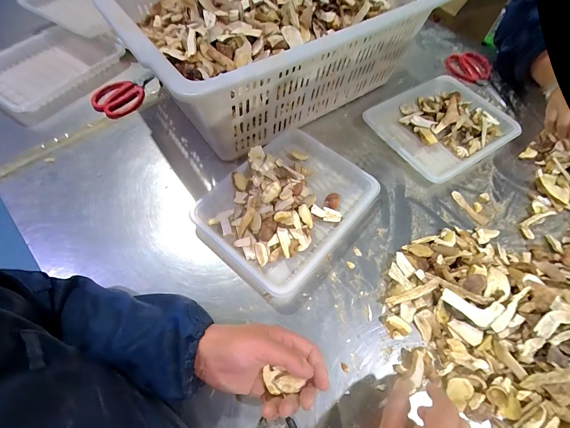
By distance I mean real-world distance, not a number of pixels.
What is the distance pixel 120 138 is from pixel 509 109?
0.825 meters

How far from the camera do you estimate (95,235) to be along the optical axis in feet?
1.438

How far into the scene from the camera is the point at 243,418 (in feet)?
1.070

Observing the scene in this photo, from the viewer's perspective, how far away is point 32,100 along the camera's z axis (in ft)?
1.933

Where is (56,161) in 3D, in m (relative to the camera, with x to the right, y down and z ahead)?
(-0.413, -0.094, 0.502)

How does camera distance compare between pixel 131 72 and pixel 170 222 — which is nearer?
pixel 170 222

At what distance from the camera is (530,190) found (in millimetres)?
516

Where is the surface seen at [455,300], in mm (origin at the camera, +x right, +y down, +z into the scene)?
(224, 114, 366)

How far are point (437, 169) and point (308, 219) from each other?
281mm

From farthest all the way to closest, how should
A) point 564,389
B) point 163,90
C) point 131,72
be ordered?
1. point 131,72
2. point 163,90
3. point 564,389

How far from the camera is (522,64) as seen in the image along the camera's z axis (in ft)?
2.015

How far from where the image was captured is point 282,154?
510 millimetres

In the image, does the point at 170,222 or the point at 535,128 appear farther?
the point at 535,128

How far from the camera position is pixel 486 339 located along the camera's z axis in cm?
36.2

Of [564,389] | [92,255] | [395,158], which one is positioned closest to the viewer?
[564,389]

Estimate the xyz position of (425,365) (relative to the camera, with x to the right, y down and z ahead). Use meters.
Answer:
(0.180, 0.194, 0.355)

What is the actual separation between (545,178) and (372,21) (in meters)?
0.423

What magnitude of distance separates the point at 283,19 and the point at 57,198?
493 mm

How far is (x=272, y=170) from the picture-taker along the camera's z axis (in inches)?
18.51

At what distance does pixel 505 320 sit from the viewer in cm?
34.9

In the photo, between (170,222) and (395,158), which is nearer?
(170,222)

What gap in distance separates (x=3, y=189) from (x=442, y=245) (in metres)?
0.724

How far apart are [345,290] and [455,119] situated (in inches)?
16.00
